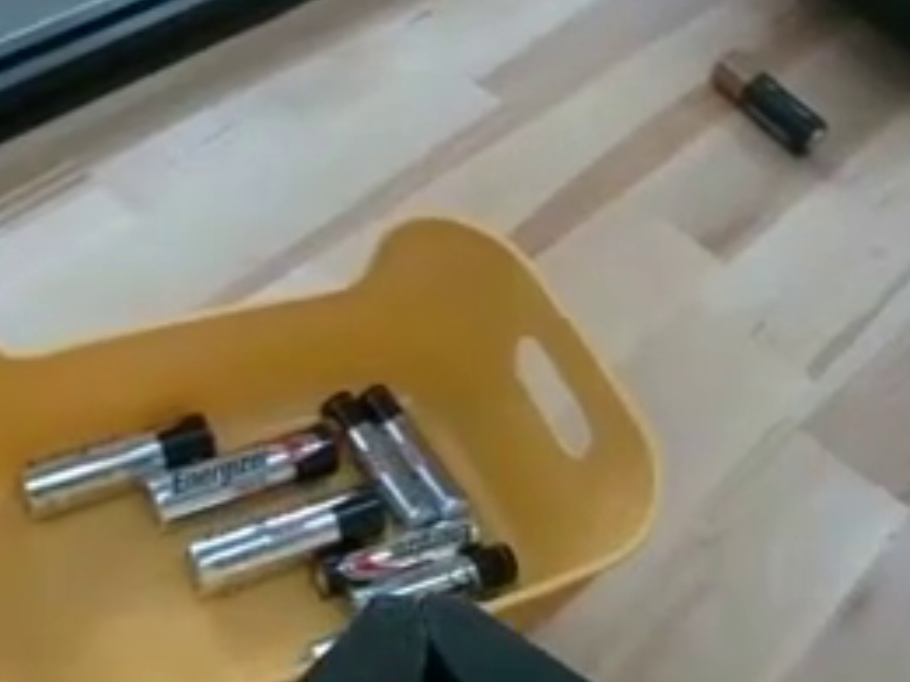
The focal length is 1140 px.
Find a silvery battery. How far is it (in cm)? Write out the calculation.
Location: (292, 459)
Edge pixels: (151, 503), (335, 446)
Size in the image = √((335 - 151)² + (503 - 446)²) = 193 px
True size ≈ 4.8 cm
Depth = focal length · true size / size in the image = 1140 · 4.8 / 193 = 28.4 cm
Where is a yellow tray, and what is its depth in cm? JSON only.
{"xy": [120, 673], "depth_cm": 25.4}
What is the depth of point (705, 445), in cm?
32.3
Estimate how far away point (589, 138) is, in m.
0.401
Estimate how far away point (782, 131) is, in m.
0.413
